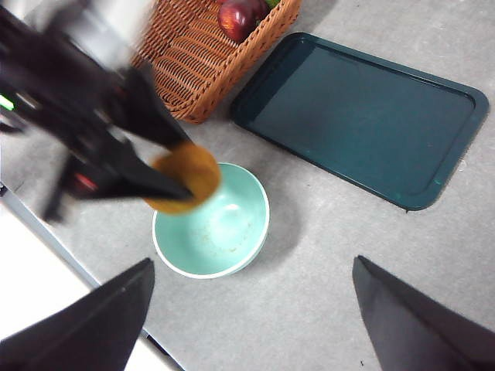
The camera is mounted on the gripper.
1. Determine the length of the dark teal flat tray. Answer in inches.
~10.7 inches.
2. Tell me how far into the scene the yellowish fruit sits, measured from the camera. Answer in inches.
~10.6 inches.
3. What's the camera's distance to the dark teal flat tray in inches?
~16.2 inches.
